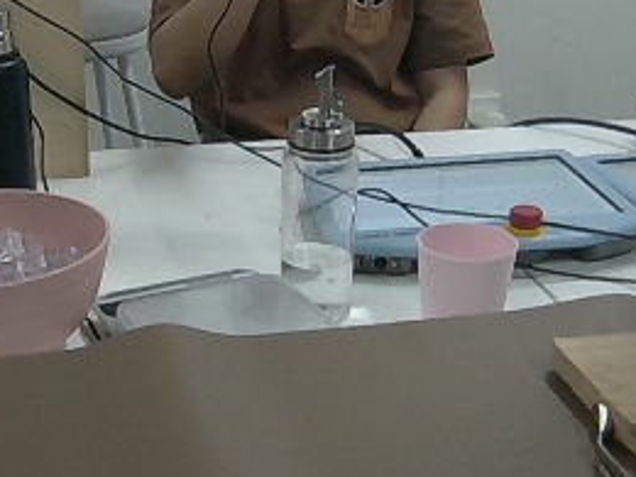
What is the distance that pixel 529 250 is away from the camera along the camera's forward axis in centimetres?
100.8

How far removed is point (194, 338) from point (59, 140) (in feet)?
1.997

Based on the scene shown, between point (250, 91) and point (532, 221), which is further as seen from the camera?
point (250, 91)

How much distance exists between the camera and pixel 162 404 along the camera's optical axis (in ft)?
1.959

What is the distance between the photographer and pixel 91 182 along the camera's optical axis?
47.85 inches

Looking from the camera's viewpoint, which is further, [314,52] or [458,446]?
[314,52]

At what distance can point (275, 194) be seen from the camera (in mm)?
1197

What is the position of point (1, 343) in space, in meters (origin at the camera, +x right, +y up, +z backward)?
(-0.214, -0.071, -0.757)

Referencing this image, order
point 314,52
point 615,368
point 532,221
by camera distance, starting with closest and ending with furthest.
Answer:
point 615,368, point 532,221, point 314,52

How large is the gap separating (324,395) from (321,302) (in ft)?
0.981

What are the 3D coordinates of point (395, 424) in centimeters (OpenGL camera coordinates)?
(3.9, -9.5, -58.8)

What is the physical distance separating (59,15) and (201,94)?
46.4 centimetres

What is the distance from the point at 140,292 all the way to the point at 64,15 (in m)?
0.399

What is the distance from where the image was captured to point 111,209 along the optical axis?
1.138 m

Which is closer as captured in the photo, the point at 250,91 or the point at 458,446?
the point at 458,446

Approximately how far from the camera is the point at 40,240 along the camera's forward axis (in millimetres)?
887

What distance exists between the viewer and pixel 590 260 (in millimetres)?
1030

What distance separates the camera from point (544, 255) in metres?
1.017

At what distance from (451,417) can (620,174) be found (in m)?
0.659

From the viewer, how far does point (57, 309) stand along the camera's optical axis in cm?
77.2

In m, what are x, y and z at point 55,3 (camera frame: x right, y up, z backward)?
(-0.272, 0.243, -1.157)

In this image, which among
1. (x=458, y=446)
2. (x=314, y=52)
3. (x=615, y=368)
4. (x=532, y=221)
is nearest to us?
(x=458, y=446)

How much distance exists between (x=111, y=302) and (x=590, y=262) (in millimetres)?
427
